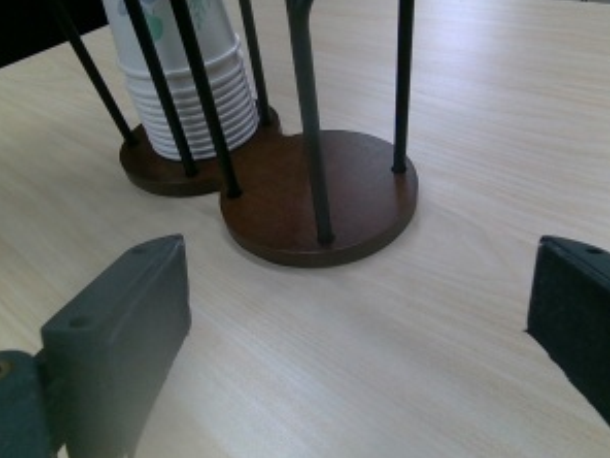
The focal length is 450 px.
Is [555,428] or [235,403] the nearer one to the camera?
[555,428]

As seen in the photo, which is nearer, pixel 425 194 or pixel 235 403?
pixel 235 403

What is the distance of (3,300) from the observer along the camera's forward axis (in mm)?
228

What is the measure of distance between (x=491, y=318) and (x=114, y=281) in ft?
0.497

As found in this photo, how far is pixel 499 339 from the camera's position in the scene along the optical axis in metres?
0.172

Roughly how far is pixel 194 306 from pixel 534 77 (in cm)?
28.6

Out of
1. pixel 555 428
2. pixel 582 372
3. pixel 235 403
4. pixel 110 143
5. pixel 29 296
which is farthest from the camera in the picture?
pixel 110 143

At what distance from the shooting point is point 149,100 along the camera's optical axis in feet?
0.826

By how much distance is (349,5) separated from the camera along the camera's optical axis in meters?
0.492

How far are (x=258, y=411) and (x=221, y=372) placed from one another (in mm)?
24

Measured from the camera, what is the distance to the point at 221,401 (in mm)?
170

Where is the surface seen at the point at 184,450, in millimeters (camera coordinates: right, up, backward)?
(-42, -78, -158)

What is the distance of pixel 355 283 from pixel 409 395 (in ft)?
0.187

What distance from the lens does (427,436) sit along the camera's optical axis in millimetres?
150

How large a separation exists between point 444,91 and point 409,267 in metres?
0.173

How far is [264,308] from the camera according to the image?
20.0 cm

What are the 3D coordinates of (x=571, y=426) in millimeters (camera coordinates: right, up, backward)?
(89, -66, -145)

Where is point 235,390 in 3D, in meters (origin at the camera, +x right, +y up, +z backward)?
(-0.026, -0.062, -0.173)

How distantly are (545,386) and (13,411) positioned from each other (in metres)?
0.161

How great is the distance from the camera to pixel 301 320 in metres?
0.192

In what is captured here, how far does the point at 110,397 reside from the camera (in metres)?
0.066

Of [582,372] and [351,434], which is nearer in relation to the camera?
[582,372]

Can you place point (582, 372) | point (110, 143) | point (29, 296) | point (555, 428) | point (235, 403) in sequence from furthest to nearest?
point (110, 143) > point (29, 296) > point (235, 403) > point (555, 428) > point (582, 372)
